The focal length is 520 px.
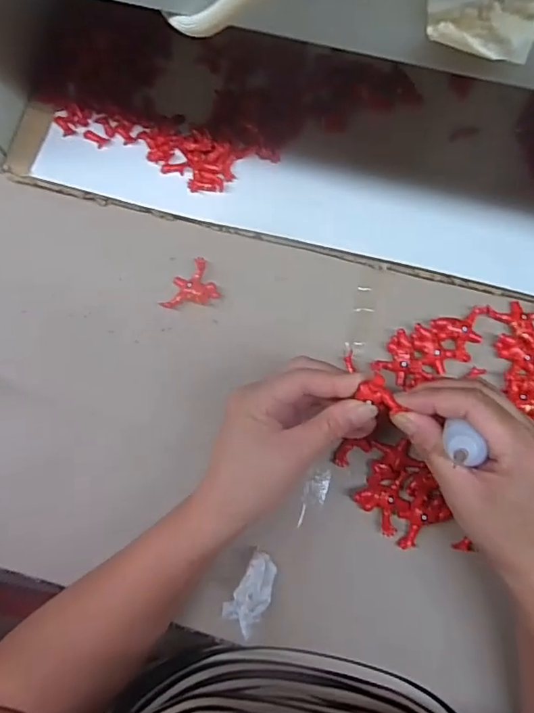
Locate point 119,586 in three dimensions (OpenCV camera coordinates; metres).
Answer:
(-0.093, 0.145, 0.331)

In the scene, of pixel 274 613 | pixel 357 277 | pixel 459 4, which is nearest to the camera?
pixel 459 4

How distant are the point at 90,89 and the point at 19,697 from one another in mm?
453

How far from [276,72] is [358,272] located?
0.191 metres

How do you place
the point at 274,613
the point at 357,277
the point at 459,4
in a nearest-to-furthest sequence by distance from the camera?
the point at 459,4, the point at 274,613, the point at 357,277

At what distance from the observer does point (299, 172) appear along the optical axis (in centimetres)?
43.8

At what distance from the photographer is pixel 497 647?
1.226ft

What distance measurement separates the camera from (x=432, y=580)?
0.386 metres

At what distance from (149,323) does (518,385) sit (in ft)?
0.959

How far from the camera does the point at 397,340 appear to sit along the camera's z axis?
41.0 centimetres

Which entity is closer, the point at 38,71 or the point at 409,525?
the point at 409,525

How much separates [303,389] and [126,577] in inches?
6.43

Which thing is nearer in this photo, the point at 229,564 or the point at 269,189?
the point at 229,564

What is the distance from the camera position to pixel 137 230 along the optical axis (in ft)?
1.442

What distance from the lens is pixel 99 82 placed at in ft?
1.461

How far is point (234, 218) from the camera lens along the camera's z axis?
0.429 m

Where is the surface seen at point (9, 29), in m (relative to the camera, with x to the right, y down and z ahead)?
(-0.209, -0.265, 0.425)

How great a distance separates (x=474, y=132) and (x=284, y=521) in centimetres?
34.8

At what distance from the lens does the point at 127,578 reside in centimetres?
33.2

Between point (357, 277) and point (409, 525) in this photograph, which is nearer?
point (409, 525)

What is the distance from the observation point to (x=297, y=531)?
0.397m

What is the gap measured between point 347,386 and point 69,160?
0.303 m

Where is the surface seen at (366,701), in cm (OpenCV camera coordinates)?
(6.8, 23.8, 36.2)
